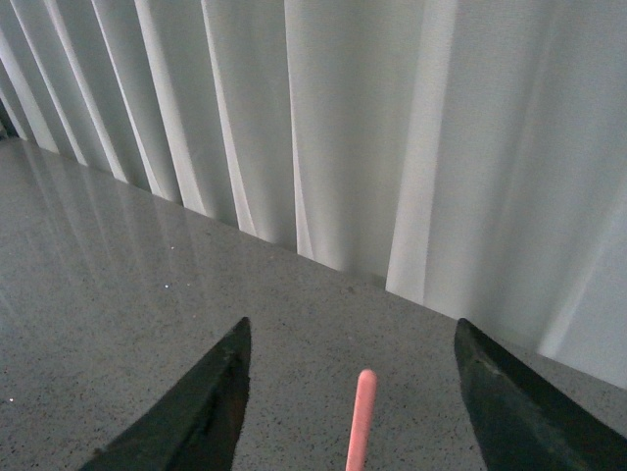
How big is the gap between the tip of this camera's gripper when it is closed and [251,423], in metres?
0.326

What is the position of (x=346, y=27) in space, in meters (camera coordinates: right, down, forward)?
(0.033, -0.219, 0.400)

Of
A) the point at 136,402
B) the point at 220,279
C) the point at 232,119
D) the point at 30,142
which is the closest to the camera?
the point at 136,402

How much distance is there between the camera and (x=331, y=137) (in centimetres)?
47.8

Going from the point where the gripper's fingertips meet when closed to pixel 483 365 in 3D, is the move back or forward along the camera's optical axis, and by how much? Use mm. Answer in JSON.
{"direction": "back", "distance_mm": 19}

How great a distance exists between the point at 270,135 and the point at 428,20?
264 mm

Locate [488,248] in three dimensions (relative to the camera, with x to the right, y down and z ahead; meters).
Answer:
(0.200, 0.010, 0.447)

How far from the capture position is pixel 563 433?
0.062 m

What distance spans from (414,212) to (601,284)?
19.6 cm

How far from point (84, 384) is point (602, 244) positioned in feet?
1.799

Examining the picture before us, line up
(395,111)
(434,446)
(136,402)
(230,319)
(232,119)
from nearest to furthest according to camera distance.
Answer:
(434,446) → (136,402) → (395,111) → (230,319) → (232,119)

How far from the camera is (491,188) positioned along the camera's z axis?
406 millimetres

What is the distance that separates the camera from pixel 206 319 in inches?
20.08

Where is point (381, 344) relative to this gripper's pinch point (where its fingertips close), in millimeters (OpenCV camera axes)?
(71, 100, 355)

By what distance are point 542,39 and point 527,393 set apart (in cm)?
37.3

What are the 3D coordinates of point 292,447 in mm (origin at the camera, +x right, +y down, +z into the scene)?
(-20, 189, 353)

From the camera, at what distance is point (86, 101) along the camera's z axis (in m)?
0.776

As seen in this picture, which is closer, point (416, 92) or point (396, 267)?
point (416, 92)

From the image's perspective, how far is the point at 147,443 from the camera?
0.060 meters

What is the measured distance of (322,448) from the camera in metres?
0.350

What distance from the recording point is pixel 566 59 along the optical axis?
344mm

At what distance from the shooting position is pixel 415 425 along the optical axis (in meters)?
0.364

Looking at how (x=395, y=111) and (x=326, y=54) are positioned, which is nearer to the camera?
(x=326, y=54)

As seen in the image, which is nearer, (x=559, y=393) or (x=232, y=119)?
(x=559, y=393)

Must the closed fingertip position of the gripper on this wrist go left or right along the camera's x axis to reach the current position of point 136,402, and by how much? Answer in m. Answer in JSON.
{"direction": "left", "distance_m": 0.193}

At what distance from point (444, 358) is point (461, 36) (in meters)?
0.323
